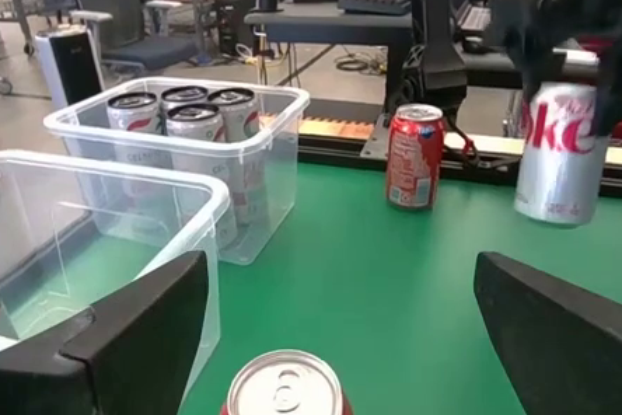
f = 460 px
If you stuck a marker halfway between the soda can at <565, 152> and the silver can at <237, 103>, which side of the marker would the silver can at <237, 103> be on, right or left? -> left
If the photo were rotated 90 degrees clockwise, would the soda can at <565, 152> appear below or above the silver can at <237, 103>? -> below
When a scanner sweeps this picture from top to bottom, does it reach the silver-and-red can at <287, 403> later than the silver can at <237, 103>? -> yes
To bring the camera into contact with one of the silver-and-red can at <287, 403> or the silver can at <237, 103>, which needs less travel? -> the silver-and-red can
